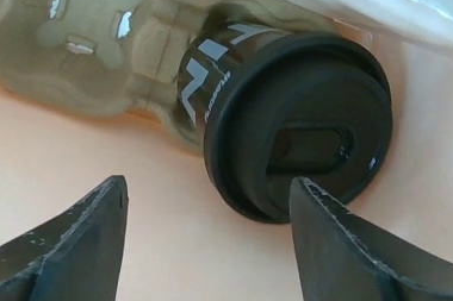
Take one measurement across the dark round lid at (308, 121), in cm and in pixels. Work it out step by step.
Physical size ≈ 8.3 cm
Endpoints: (204, 156), (388, 95)
Size in pixels = √((388 − 204)² + (156 − 95)²) = 194 px
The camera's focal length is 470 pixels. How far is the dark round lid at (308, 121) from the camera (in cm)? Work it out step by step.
Distance from the camera = focal length × physical size / size in pixels = 470 × 8.3 / 194 = 20.1 cm
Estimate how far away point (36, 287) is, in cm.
7.3
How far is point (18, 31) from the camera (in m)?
0.276
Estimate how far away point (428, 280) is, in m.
0.068
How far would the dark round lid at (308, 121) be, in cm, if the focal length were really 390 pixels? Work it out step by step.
Distance from the camera = focal length × physical size / size in pixels = 390 × 8.3 / 194 = 16.7 cm
